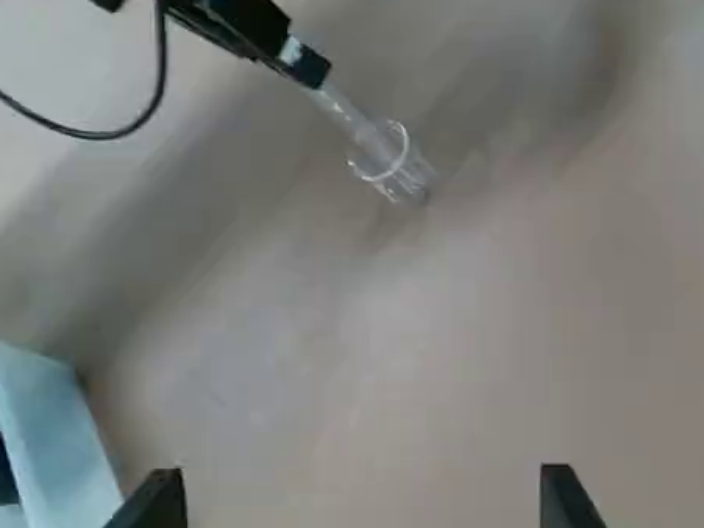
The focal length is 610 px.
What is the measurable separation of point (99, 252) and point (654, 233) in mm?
530

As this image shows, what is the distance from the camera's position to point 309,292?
504mm

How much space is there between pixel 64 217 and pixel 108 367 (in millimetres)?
199

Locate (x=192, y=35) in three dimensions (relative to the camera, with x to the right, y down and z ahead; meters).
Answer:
(-0.174, -0.252, 0.675)

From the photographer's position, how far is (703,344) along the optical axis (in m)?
0.351

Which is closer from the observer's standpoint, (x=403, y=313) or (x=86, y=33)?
(x=403, y=313)

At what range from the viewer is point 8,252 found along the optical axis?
722 millimetres

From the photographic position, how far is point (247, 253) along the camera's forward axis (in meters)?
0.548

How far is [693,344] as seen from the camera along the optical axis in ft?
1.162

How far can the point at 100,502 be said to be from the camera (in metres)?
0.511

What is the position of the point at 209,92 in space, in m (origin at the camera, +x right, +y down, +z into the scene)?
(-0.145, -0.177, 0.635)

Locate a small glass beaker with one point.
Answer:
(395, 166)

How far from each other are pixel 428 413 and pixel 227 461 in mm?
178

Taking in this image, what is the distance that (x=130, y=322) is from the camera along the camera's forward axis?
59.5 centimetres

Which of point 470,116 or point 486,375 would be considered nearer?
point 486,375

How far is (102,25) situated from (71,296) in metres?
0.348

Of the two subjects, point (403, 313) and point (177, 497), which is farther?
point (403, 313)

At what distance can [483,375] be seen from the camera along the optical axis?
0.414 meters
